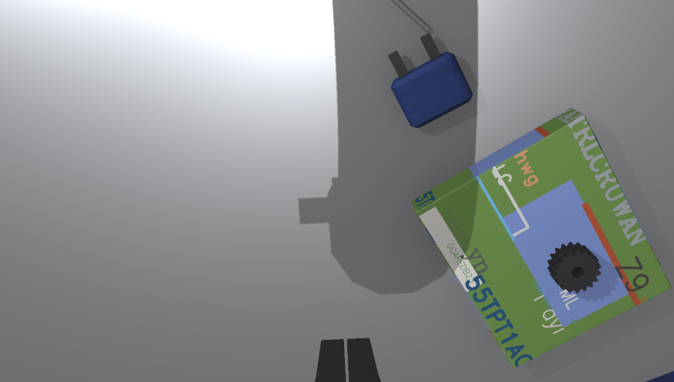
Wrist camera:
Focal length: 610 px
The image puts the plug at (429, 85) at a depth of 37.3 cm.
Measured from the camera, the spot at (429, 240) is 42.3 cm away.
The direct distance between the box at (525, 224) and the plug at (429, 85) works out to 11.0 cm.
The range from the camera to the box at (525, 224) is 39.4 cm.
